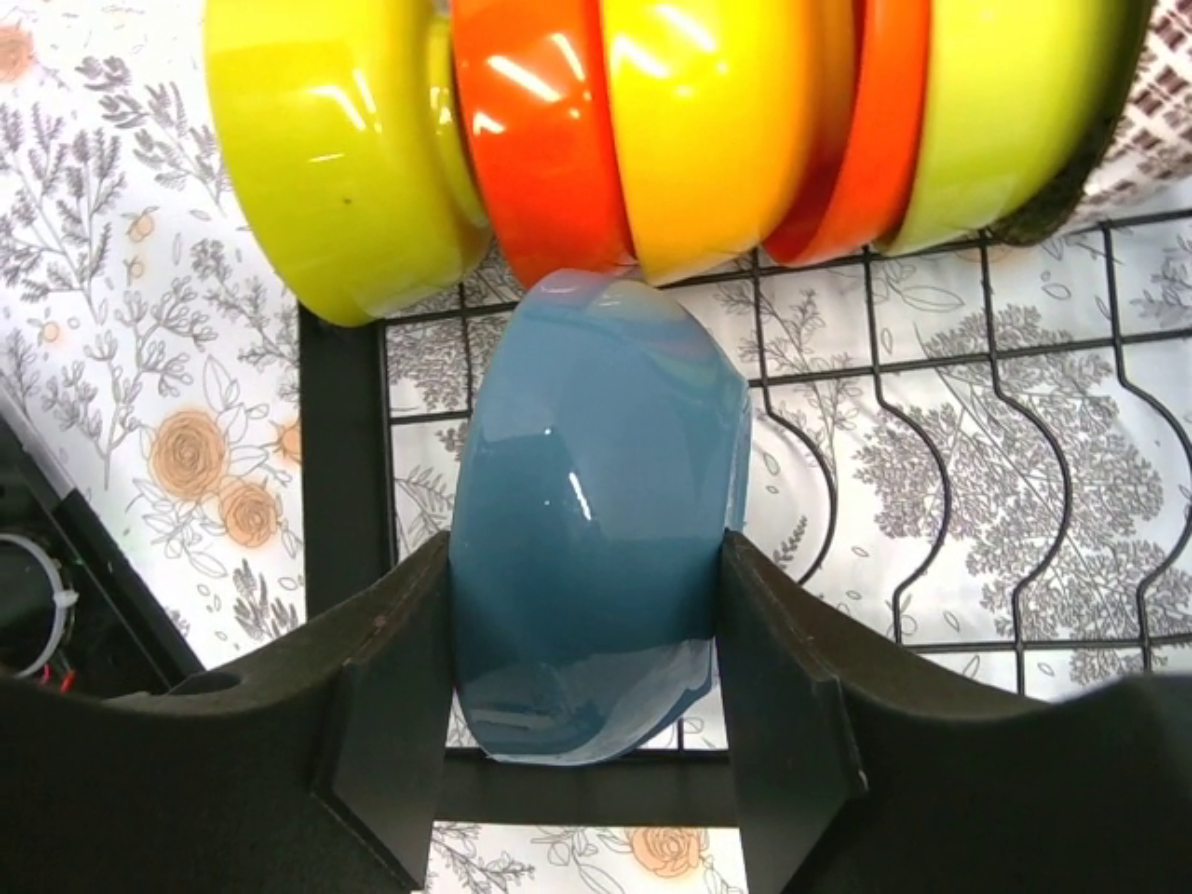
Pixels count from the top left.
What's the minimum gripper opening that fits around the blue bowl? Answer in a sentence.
It's about 49 mm across.

